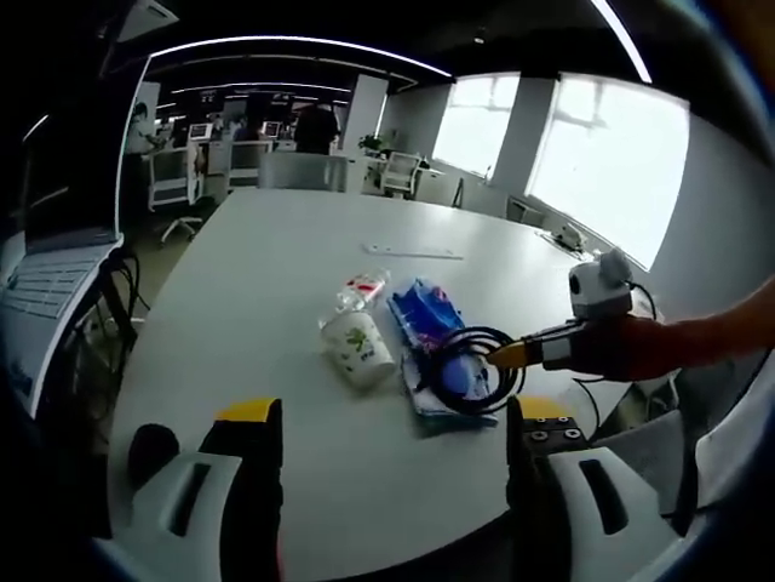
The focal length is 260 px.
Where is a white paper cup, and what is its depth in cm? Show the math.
Pixel: (354, 342)
Opposite edges: (340, 316), (374, 383)
Size in pixels = √((374 - 340)² + (383 - 316)²) = 75 px
Real size ≈ 8.9 cm
Depth = focal length × real size / size in pixels = 260 × 8.9 / 75 = 30.9 cm
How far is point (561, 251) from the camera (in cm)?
125.2
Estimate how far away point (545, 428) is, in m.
0.078
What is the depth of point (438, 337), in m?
0.356
